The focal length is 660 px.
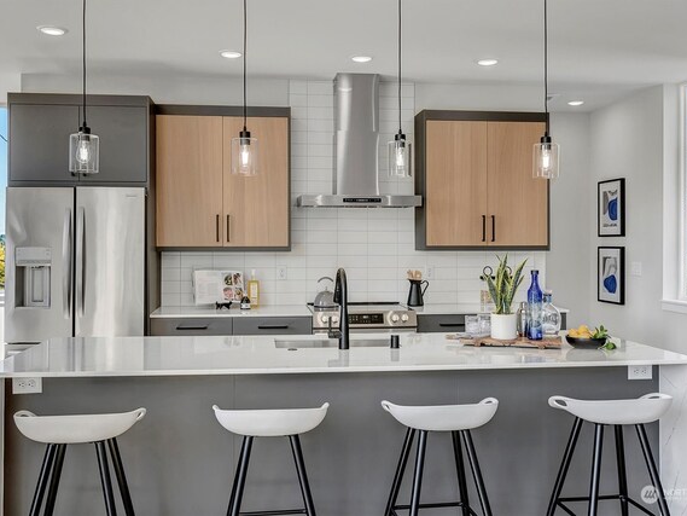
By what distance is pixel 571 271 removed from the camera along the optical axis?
6.37m

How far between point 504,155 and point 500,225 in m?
0.54

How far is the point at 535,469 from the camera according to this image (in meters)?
2.94

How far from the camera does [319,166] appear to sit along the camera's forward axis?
17.1 ft

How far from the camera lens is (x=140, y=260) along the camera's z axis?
4.52 meters

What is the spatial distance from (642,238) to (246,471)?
4.27 metres

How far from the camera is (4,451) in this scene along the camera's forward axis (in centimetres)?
268

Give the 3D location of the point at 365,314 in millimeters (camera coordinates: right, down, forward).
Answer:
(153, 400, 4664)

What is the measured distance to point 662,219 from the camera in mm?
5298

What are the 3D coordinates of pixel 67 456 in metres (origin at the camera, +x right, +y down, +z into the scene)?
(-1.14, 0.81, 2.72)

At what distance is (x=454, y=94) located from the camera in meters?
5.37

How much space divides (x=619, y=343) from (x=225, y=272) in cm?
293

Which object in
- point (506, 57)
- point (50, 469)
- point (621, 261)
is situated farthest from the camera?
point (621, 261)

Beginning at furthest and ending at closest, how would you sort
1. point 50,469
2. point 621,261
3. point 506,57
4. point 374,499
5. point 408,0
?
point 621,261
point 506,57
point 408,0
point 374,499
point 50,469

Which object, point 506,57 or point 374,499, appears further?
point 506,57

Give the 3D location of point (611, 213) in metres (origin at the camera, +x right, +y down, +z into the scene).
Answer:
(2.42, -0.40, 5.98)

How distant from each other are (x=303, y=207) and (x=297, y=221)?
0.47 feet

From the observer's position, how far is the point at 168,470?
109 inches

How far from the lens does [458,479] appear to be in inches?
107

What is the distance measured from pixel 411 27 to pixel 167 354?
2.40 metres

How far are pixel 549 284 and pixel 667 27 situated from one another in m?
2.87

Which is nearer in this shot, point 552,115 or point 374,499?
point 374,499
